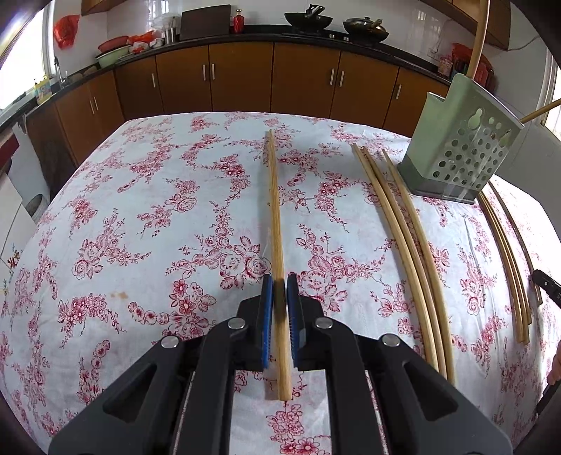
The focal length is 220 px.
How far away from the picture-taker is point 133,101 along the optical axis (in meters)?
1.078

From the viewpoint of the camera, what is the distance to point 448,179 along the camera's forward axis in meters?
0.182

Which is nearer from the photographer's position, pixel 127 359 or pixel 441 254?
pixel 127 359

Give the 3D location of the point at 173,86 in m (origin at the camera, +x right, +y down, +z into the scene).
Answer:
(-0.676, -0.900, 1.036)

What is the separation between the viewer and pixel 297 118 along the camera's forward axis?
27.6 cm

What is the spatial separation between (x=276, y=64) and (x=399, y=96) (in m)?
0.781

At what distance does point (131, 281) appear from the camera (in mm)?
118

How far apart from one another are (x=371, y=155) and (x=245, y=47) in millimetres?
1155

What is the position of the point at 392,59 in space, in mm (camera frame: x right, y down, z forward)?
(658, -981, 839)

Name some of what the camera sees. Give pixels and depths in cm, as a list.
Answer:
- long wooden chopstick (275, 210): 16.2 cm
- pale green perforated utensil holder (456, 147): 14.8 cm

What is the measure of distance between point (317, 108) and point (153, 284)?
4.404ft

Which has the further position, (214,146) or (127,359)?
(214,146)

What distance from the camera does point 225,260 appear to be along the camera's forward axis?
137 millimetres

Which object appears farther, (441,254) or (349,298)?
(441,254)

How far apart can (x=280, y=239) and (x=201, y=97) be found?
137.1 centimetres

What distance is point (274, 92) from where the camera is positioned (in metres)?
1.106

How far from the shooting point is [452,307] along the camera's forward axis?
0.119 metres

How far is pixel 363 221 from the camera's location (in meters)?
0.168
